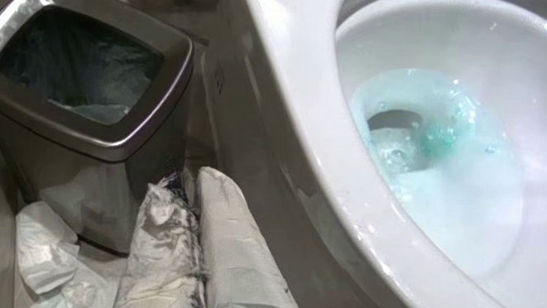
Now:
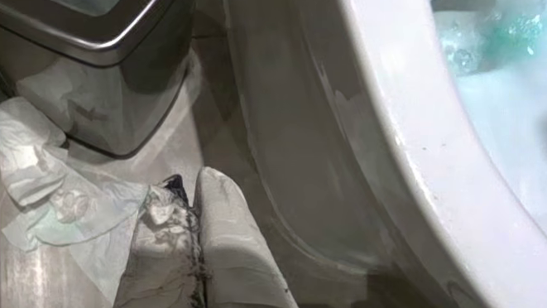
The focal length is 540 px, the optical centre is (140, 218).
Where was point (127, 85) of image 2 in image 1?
[131, 184]
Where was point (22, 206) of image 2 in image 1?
[37, 295]
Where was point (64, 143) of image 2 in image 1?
[76, 242]
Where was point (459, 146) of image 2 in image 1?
[373, 194]
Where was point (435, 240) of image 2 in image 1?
[361, 259]
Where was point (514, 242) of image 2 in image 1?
[420, 260]
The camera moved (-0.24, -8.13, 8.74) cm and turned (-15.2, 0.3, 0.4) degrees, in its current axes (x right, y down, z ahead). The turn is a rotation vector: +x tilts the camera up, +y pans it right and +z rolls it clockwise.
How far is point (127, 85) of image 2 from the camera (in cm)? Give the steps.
In image 1: (131, 184)
Lens distortion: small
Corrected for the turn = (131, 184) rotated by (15.2, -0.3, -0.4) degrees = (127, 34)
Disparity in y = 34 - 85 = -51 px
Pixels from centre = 34 - 218 = -184 px
Depth = (focal length * move down - pixels from centre * move ahead) / disparity = (540 * (-8.13) - (-184) * 8.74) / (-51) = (-4390.2 - (-1608.16)) / (-51) = -2782.04 / (-51) = 54.5 cm
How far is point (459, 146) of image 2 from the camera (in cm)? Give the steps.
In image 1: (373, 194)
Lens distortion: small
Corrected for the turn = (373, 194) rotated by (15.2, -0.3, -0.4) degrees = (380, 44)
Disparity in y = 44 - 146 = -102 px
Pixels from centre = 44 - 218 = -174 px
Depth = (focal length * move down - pixels from centre * move ahead) / disparity = (540 * (-8.13) - (-174) * 8.74) / (-102) = (-4390.2 - (-1520.76)) / (-102) = -2869.44 / (-102) = 28.1 cm
